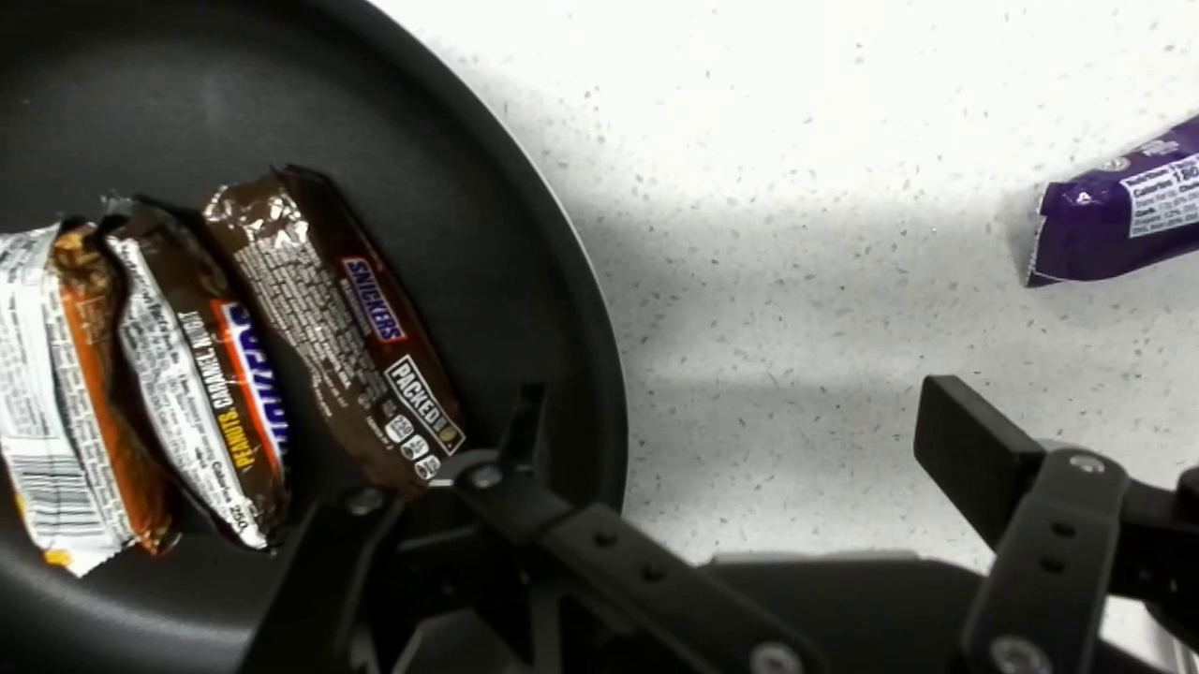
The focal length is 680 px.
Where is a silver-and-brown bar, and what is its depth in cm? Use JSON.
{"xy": [196, 373], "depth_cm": 22.5}
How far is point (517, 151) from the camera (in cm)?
16.4
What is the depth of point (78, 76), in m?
0.206
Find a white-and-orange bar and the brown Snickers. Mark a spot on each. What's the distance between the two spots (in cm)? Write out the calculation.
White-and-orange bar: at (56, 373), depth: about 21.1 cm
Brown Snickers: at (318, 310), depth: about 20.6 cm
Gap across the image: about 8.5 cm
Depth gap = 21.1 - 20.6 = 0.5 cm
Straight-line distance = sqrt(gap across the image^2 + depth gap^2) = sqrt(8.5^2 + 0.5^2) = 8.5 cm
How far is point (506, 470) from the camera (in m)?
0.115
